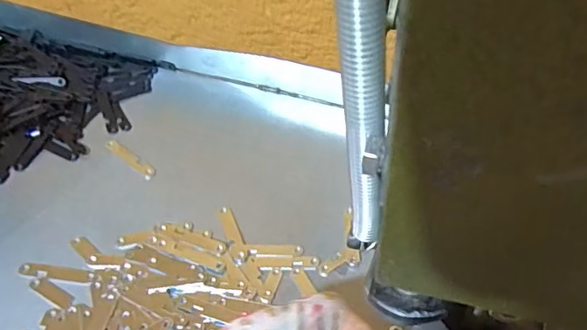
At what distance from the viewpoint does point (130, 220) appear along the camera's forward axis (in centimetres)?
42.1

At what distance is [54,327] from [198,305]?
0.092 meters

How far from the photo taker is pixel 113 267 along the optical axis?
395mm

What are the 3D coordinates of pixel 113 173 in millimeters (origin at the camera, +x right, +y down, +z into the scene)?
(-139, 10, 451)

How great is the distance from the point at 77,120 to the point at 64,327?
192 mm

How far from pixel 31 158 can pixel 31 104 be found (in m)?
0.053

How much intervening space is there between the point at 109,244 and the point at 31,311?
0.065 metres

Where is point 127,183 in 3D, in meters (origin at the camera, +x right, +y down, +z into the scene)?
(-0.127, 0.018, 0.442)

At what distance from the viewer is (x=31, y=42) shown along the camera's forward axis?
543 mm

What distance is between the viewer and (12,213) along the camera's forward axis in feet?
1.430

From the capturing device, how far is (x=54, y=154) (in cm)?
47.0

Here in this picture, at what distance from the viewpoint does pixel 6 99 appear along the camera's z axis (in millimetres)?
499

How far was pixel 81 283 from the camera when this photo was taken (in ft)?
1.285

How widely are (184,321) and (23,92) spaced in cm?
26.8

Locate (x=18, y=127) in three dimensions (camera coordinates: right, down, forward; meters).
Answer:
(-0.219, -0.027, 0.482)

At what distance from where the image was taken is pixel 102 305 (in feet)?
1.227

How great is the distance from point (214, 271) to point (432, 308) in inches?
10.29

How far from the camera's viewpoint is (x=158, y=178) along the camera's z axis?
0.444m
